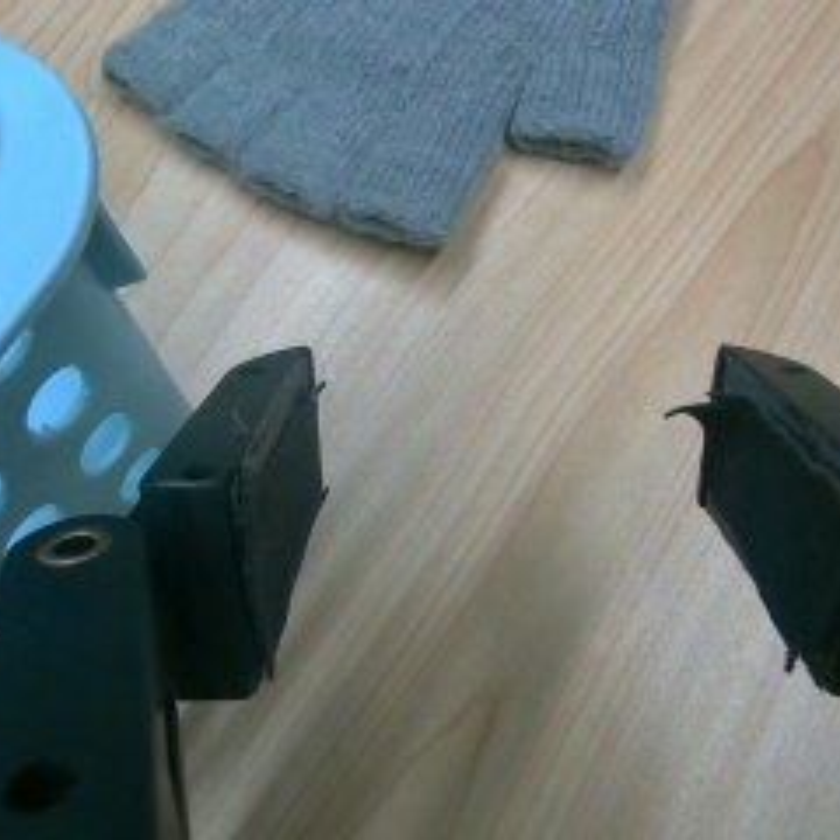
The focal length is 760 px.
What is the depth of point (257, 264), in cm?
16.0
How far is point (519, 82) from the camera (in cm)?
17.0
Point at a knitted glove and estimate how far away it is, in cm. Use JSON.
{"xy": [355, 99], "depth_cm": 16.8}
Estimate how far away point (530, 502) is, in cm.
14.2
